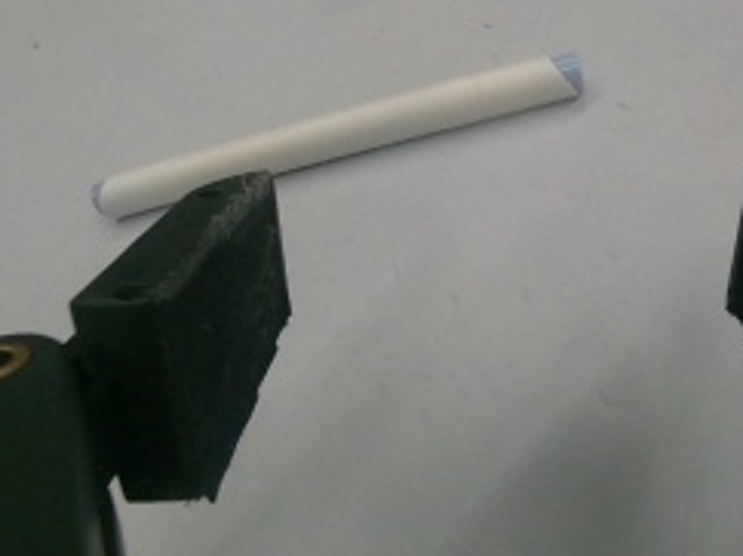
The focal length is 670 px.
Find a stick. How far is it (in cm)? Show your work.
Pixel: (336, 139)
Edge pixels: (98, 199), (578, 72)
Apparent size = sqrt((578 - 98)**2 + (199 - 72)**2) = 497 px
True size ~ 14.2 cm
Distance = focal length * true size / apparent size = 670 * 14.2 / 497 = 19.1 cm
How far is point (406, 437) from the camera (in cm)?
13.9
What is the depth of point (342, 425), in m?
0.144
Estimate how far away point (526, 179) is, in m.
0.171
